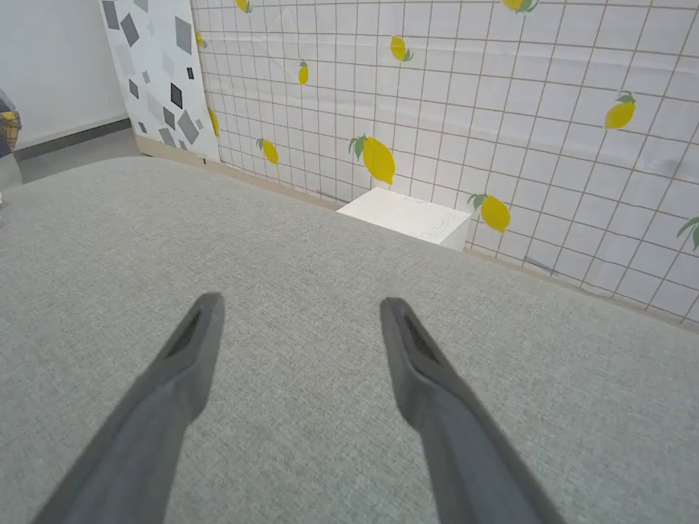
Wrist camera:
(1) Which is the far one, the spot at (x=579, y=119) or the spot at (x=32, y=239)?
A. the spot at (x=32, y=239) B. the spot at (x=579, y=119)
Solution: B.
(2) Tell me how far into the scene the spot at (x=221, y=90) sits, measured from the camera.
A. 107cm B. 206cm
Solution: A.
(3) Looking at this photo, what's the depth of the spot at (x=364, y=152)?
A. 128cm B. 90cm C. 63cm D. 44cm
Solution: B.
